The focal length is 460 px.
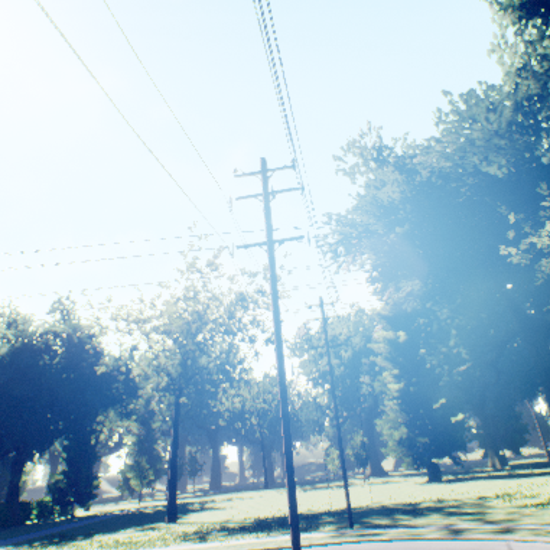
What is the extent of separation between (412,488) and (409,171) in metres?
29.8

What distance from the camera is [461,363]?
52.5 m

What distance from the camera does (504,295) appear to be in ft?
139

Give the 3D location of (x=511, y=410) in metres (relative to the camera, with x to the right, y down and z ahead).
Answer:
(34.73, 19.25, 69.44)

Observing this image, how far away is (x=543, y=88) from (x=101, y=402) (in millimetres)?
63037

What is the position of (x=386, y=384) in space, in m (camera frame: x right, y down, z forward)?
(13.75, 12.97, 58.36)

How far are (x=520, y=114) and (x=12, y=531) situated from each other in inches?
2188

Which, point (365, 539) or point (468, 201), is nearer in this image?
point (365, 539)

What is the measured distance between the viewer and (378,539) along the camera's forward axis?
2020 cm

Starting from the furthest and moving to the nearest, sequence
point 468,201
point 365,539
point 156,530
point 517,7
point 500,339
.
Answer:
point 500,339 → point 468,201 → point 156,530 → point 365,539 → point 517,7

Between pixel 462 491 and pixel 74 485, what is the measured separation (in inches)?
1915

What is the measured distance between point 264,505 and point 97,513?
30.6 metres

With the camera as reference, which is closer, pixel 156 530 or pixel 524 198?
pixel 156 530

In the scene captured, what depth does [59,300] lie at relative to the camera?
60854mm

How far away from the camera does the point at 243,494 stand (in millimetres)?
71009

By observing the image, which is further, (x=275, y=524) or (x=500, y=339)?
(x=500, y=339)

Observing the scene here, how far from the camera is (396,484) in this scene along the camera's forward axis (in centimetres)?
5515

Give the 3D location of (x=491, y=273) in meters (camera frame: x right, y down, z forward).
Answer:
(19.00, -0.38, 40.11)

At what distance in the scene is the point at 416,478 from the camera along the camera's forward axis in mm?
62173

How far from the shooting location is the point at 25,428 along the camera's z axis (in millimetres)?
55951

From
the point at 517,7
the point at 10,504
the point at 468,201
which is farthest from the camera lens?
the point at 10,504

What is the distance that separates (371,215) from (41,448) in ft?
151

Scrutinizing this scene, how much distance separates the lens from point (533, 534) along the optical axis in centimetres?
1716
